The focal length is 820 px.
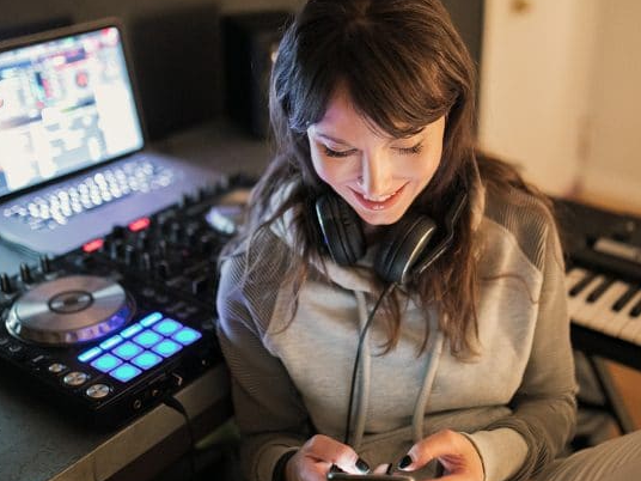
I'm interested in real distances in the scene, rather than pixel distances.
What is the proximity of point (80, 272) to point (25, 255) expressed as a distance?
164mm

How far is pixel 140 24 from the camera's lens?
1633mm

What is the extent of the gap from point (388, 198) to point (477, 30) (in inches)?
57.4

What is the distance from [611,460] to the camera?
3.49 ft

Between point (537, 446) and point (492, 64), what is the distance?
1643 millimetres

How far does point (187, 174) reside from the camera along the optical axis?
5.18 ft

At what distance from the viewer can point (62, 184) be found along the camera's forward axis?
149cm

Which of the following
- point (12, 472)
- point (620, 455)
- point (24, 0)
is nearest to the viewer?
point (12, 472)

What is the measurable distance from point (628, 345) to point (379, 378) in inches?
19.3

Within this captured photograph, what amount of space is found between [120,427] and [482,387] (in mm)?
465

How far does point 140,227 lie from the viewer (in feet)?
4.40

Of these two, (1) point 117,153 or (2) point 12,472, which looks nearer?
(2) point 12,472

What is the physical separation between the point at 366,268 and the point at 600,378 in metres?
0.78

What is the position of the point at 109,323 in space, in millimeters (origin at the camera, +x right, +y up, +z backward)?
(-270, -107, -1071)

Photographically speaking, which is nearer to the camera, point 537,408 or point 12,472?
point 12,472

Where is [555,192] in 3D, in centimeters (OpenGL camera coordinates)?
(88, 18, -303)

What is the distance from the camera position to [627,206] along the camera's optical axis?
2.96 meters

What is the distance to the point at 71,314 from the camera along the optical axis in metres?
1.08

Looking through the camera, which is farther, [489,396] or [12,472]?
[489,396]

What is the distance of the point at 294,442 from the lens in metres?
1.09

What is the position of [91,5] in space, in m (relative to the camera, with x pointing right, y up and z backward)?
(-0.42, 0.43, -1.54)

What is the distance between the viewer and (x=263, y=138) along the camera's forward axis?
5.78 ft

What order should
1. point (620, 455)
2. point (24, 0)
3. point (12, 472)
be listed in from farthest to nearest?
point (24, 0)
point (620, 455)
point (12, 472)
